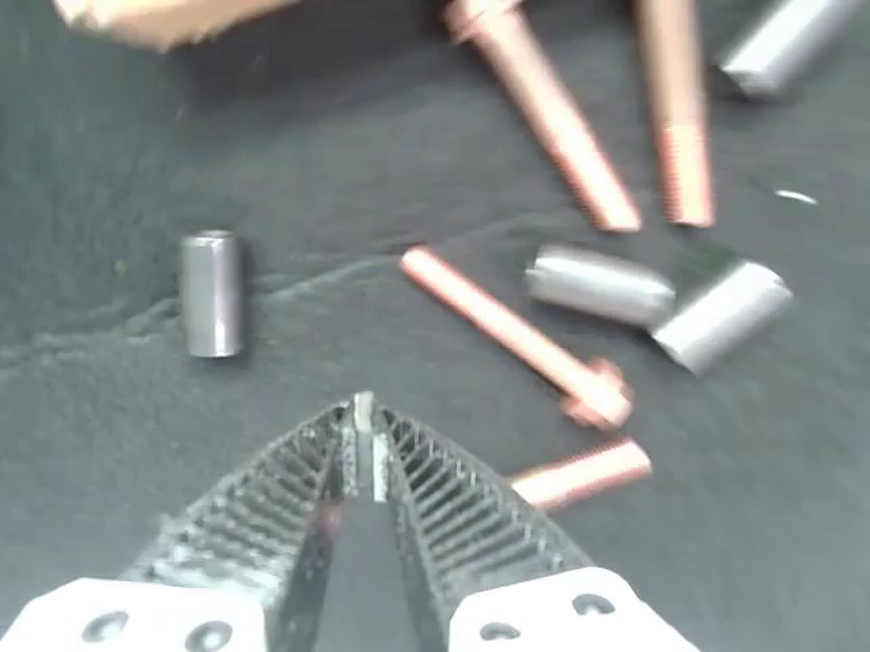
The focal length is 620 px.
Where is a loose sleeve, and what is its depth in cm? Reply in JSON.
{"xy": [214, 292], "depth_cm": 16.9}
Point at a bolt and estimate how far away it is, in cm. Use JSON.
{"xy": [514, 334], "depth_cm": 17.0}
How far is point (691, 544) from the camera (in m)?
0.200
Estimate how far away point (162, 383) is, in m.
0.186
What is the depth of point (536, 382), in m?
0.183
